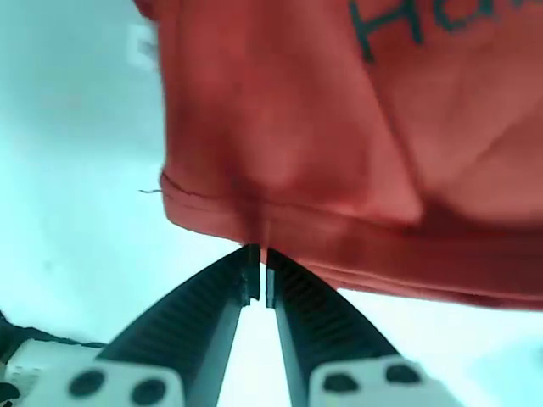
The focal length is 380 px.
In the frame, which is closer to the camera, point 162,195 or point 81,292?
point 162,195

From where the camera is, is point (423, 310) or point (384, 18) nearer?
point (384, 18)

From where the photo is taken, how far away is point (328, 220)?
14.6cm

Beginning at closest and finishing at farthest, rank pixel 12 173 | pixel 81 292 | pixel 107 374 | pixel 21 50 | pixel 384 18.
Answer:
1. pixel 107 374
2. pixel 384 18
3. pixel 21 50
4. pixel 12 173
5. pixel 81 292

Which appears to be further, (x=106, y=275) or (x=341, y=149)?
(x=106, y=275)

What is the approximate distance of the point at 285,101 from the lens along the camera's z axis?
0.410 feet

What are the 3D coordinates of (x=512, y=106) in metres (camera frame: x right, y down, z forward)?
(0.074, -0.031, 0.123)

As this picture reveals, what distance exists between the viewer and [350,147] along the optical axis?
131 millimetres

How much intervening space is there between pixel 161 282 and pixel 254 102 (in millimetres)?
108

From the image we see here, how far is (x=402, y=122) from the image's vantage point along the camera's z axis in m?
0.127

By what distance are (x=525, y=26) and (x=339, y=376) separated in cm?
11.0

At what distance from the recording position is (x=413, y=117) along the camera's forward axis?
4.96 inches

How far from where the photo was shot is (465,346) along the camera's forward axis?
0.185 meters

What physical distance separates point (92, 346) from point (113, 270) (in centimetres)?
6.6

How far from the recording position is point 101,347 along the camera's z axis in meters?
0.222

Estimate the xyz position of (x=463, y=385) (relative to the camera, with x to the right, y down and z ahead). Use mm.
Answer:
(95, 95, 200)

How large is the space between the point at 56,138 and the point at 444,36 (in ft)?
0.474

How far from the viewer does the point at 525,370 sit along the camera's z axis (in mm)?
189

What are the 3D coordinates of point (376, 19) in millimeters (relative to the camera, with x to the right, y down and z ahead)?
(28, -54, 112)

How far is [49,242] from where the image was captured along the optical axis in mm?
183

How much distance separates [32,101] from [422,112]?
5.55 inches

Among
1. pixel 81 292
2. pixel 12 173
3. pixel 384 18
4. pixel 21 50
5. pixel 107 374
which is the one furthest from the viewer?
pixel 81 292

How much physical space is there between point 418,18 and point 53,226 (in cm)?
17.2
